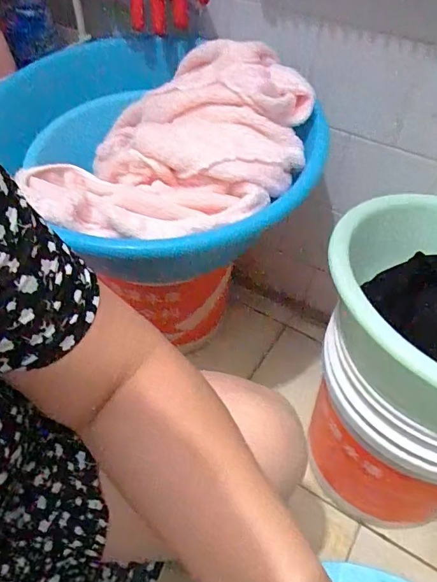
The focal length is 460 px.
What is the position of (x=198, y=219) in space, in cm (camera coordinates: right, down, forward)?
(-2.2, -8.0, 51.2)

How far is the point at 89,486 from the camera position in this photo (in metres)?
0.359

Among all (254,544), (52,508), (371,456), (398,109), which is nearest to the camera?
(254,544)

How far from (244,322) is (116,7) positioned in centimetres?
67.3

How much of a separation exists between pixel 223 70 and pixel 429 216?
0.325 metres

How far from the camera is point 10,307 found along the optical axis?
0.860 feet

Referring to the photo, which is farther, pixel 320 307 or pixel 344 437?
pixel 320 307

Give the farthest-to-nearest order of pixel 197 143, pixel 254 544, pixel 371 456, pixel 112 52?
pixel 112 52 → pixel 371 456 → pixel 197 143 → pixel 254 544

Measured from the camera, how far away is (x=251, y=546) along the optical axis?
25.3cm

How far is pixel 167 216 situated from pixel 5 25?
450 millimetres

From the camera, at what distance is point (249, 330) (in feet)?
3.572

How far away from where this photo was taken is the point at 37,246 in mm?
272

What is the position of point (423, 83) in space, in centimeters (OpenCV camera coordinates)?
(27.9, -28.3, 62.6)

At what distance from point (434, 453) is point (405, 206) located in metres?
0.306

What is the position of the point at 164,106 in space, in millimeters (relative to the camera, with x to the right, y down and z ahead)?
(-73, -249, 622)

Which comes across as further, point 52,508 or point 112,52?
point 112,52

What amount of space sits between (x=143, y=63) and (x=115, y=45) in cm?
6.1

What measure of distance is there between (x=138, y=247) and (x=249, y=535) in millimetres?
301

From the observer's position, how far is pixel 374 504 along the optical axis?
28.76 inches

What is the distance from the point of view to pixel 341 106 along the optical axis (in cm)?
82.2

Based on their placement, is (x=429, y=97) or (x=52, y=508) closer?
(x=52, y=508)

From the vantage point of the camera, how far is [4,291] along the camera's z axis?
10.11 inches

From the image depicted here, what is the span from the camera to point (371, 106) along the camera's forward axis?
0.727 m
